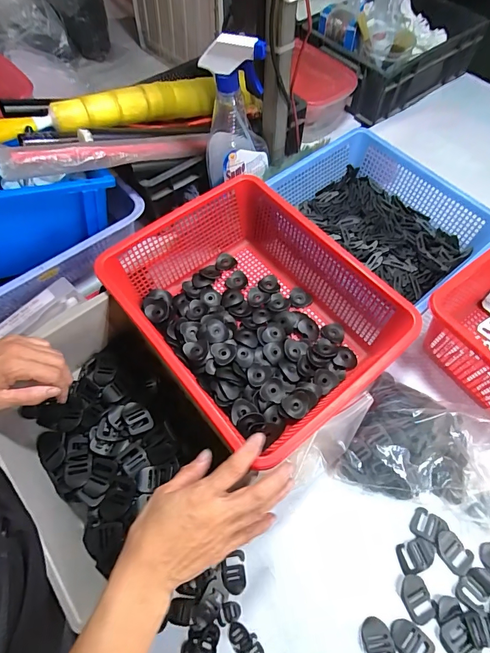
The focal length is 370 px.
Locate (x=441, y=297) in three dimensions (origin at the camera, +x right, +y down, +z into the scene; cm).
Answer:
(25.1, -3.8, 46.8)

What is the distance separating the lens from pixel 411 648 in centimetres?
39.0

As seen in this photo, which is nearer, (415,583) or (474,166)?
(415,583)

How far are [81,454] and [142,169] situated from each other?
1.313 ft

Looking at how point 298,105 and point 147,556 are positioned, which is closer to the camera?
point 147,556

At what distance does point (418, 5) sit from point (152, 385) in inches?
43.82

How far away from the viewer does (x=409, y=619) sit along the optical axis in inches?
15.78

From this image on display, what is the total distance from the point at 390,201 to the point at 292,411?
0.41 metres

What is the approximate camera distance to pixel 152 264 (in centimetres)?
56.6

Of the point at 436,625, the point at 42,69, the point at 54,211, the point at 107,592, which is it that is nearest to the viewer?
the point at 107,592

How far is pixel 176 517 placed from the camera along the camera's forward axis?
31.4 cm

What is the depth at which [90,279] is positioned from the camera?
2.063ft

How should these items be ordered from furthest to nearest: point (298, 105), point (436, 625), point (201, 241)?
point (298, 105) > point (201, 241) > point (436, 625)

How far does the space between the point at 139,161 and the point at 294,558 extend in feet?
1.84

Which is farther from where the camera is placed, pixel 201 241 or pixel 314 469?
pixel 201 241

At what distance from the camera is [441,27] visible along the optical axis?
0.85 meters

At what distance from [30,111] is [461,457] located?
77.9cm

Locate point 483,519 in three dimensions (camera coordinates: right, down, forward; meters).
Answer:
(0.274, 0.221, 0.426)

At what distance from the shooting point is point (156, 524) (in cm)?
31.1

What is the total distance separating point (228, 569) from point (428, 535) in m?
0.23

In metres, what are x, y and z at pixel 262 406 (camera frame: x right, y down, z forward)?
(0.023, 0.104, 0.494)

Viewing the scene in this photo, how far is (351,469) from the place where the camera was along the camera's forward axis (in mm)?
454

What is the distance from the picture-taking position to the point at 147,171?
560 mm
